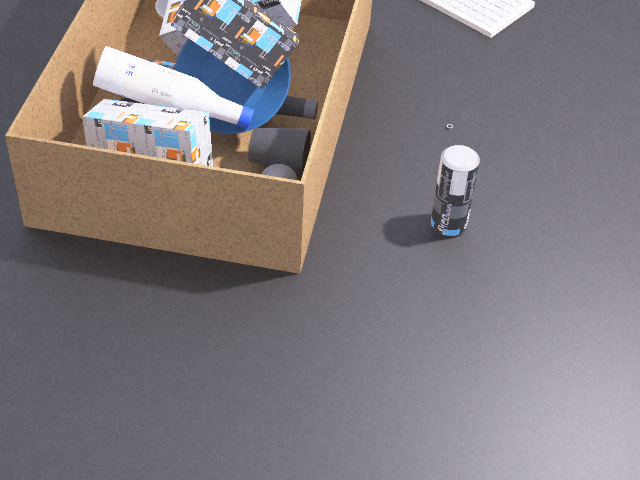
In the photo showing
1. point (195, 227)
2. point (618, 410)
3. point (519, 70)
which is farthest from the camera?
point (519, 70)

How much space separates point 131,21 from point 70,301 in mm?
616

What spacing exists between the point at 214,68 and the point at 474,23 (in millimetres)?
512

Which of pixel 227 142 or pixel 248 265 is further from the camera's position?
pixel 227 142

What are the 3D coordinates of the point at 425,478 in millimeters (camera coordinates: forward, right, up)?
(1358, 126, -284)

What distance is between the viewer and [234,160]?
1.726 metres

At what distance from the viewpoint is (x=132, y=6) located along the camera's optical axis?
1932mm

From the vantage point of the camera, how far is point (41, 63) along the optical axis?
187.4 centimetres

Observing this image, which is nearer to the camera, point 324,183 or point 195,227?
point 195,227

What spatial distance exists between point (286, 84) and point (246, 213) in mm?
272

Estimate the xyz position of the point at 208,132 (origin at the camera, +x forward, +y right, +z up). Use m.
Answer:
(1.615, -0.158, 0.152)

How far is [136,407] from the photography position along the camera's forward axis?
4.630 ft

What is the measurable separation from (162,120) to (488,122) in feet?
1.772

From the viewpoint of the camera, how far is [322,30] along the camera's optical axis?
196.3 centimetres

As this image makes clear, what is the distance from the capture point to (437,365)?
1.476m

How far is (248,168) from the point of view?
1715 mm

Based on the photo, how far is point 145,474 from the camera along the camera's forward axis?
1346 mm
